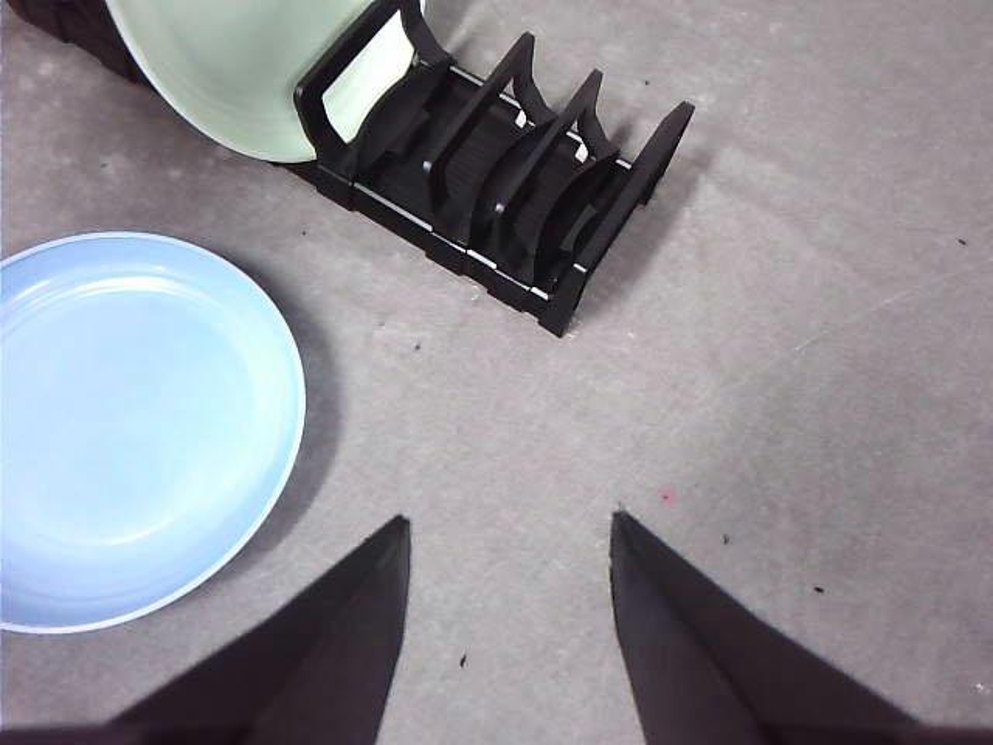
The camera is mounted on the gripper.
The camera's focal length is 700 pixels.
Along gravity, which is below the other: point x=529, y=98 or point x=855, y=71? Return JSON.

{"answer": "point x=855, y=71"}

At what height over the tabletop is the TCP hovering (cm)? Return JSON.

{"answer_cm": 24.2}

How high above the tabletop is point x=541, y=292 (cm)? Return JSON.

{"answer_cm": 2.1}

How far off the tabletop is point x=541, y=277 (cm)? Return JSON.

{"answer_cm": 2.3}

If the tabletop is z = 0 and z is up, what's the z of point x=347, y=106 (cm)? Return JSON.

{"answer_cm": 3.3}

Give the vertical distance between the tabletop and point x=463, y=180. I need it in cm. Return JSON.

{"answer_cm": 2.4}

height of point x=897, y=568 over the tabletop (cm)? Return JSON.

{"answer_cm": 0.0}

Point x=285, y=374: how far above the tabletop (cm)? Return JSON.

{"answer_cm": 1.7}

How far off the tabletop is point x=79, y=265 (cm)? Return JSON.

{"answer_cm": 1.8}

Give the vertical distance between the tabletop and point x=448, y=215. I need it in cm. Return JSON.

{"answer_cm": 2.6}

